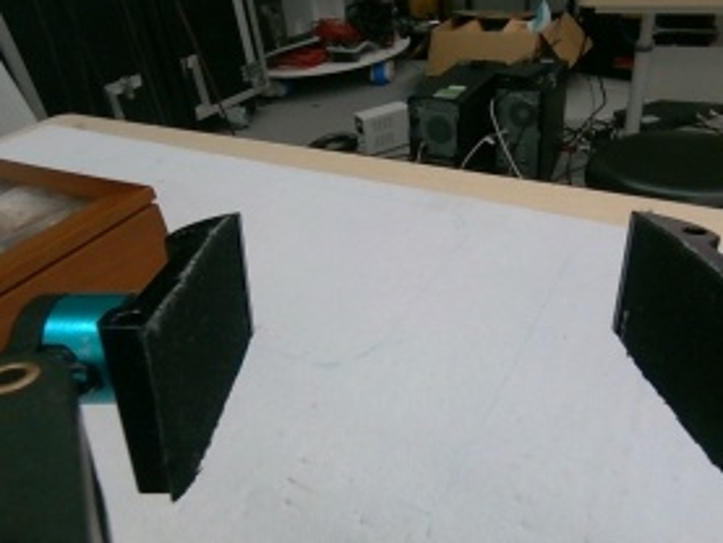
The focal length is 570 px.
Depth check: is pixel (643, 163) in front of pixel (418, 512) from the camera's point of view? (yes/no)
No.
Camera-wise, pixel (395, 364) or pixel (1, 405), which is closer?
Pixel (1, 405).
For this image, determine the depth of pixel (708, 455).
80 millimeters.
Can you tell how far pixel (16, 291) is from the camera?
313 millimeters.
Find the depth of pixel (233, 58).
2642 millimeters.
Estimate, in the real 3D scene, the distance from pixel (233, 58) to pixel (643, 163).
2154 millimeters.
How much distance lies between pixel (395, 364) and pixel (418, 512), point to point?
88 millimeters.
